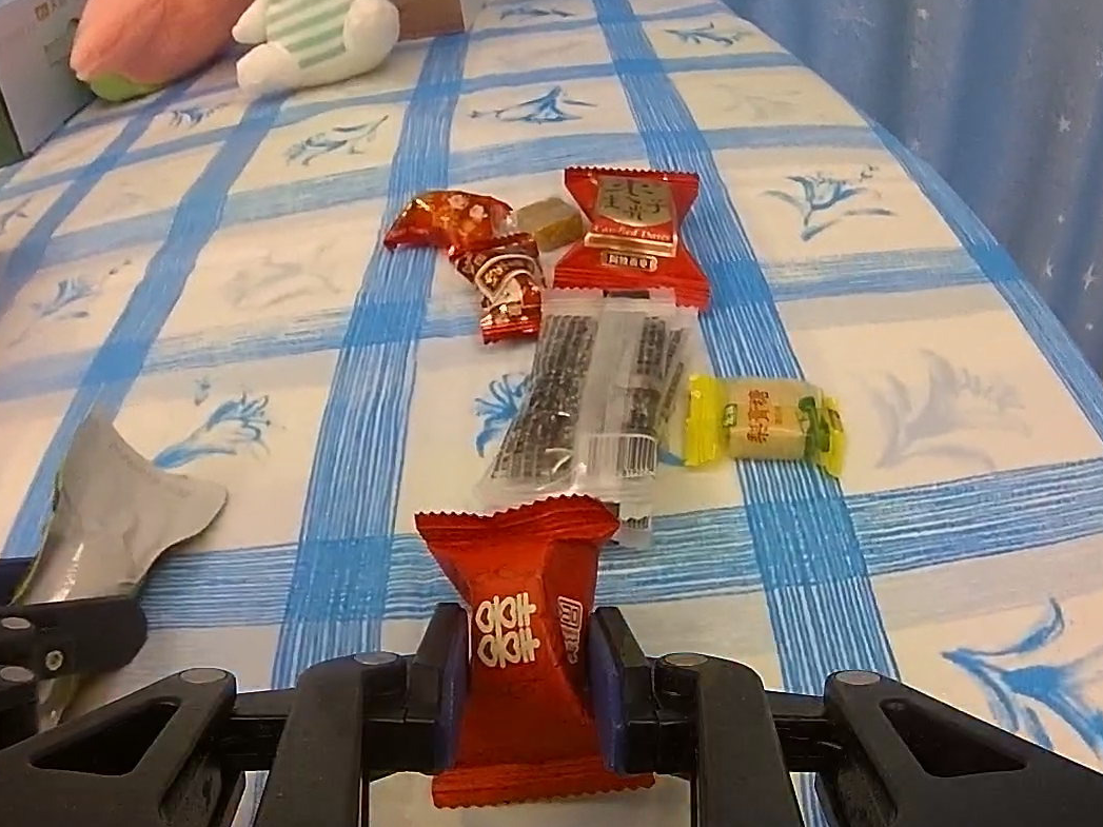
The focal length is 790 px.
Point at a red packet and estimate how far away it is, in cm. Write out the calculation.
Pixel: (526, 566)
Edges: (508, 511), (544, 799)
Apparent size = √((544 − 508)² + (799 − 511)²) = 290 px
True size ≈ 5.5 cm
Distance from the camera = focal length × true size / apparent size = 790 × 5.5 / 290 = 15.0 cm
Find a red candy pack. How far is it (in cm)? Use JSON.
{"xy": [636, 210], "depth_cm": 26.5}
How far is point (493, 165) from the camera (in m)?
0.352
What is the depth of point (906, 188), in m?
0.306
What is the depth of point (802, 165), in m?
0.324
